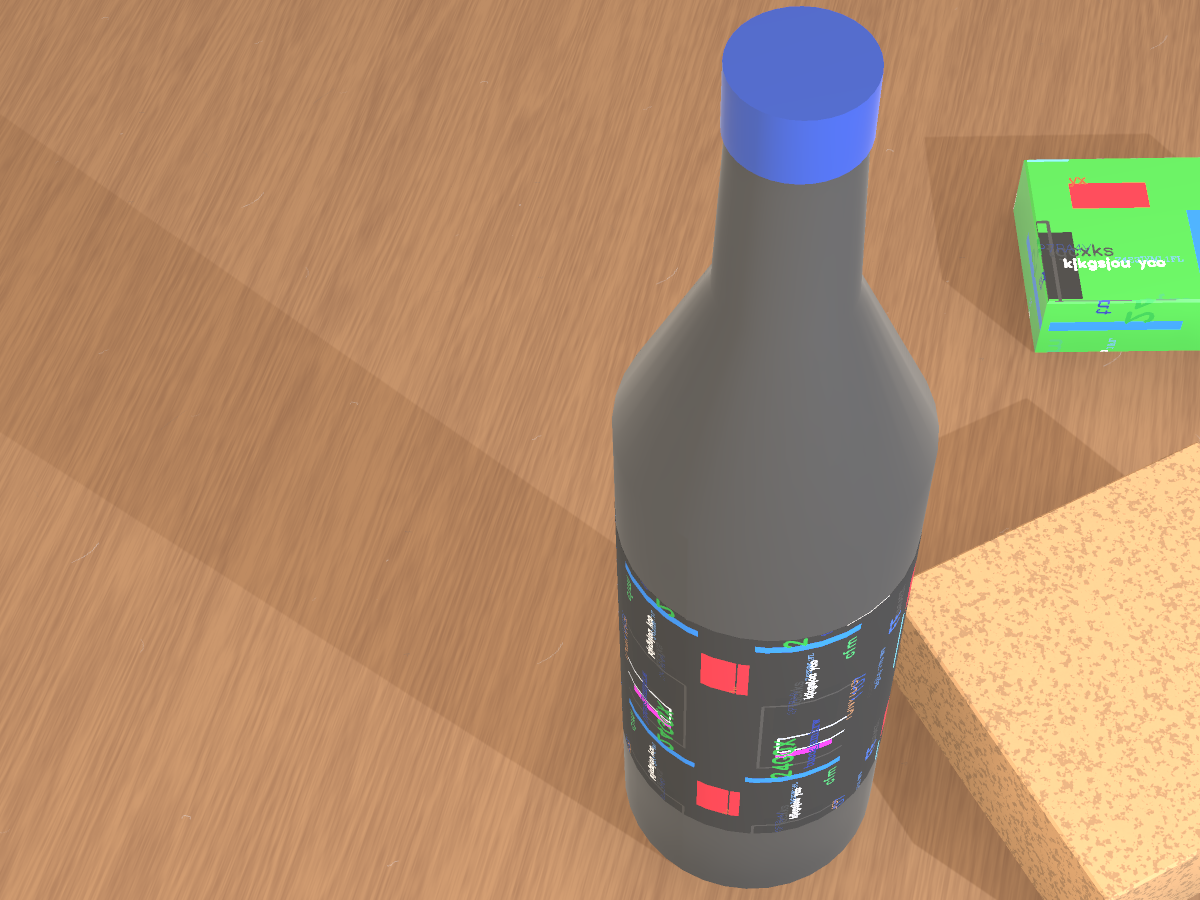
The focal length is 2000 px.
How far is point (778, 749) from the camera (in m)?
0.522
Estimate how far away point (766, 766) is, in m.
0.530
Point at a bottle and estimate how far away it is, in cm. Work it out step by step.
Location: (770, 484)
Opposite edges: (613, 452), (937, 442)
Size in pixels = sqrt((937 - 613)^2 + (452 - 442)^2) = 324 px
Physical size ≈ 7.4 cm
Depth = focal length * physical size / size in pixels = 2000 * 7.4 / 324 = 45.7 cm
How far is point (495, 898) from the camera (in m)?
0.598
